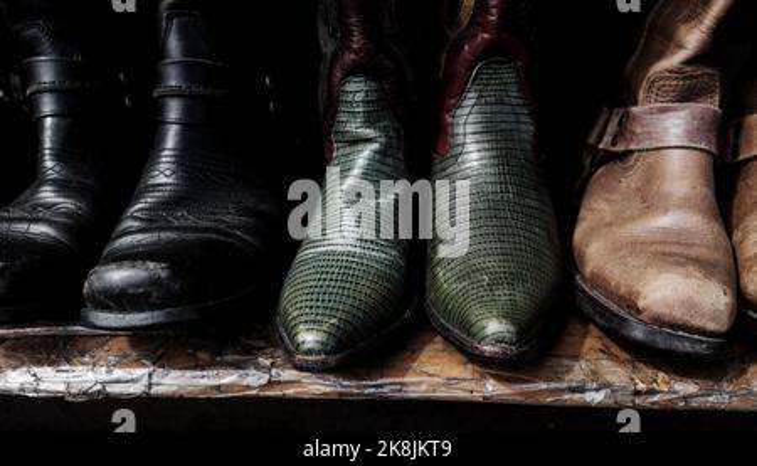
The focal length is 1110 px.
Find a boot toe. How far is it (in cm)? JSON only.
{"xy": [135, 288], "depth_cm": 78.2}
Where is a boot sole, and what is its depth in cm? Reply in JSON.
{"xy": [165, 315], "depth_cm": 78.2}
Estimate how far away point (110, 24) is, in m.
0.946
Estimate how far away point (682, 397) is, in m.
0.772
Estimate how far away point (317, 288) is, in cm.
80.1
